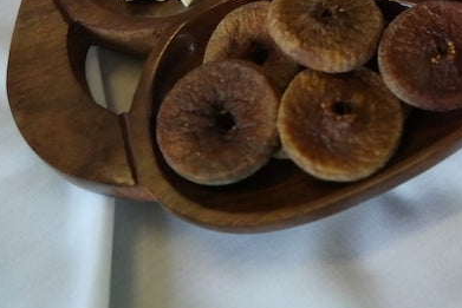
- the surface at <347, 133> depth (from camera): 46 cm
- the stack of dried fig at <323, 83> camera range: 47 cm
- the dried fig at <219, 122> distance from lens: 47 cm
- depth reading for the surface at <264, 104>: 47 cm
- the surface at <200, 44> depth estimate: 50 cm
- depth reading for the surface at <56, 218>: 49 cm
